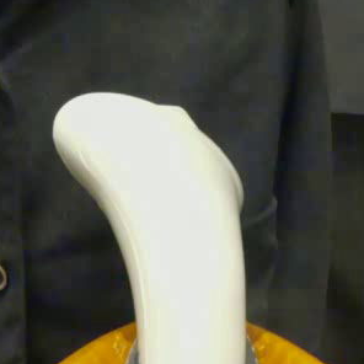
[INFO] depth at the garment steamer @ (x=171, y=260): 11.9 cm
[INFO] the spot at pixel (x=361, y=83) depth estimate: 48.4 cm
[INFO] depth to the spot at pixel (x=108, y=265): 21.8 cm
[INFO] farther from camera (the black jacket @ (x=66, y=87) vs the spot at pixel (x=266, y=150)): the spot at pixel (x=266, y=150)
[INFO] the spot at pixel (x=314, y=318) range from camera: 29.3 cm
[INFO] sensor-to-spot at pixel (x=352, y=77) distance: 49.6 cm
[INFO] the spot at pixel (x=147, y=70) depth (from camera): 21.3 cm
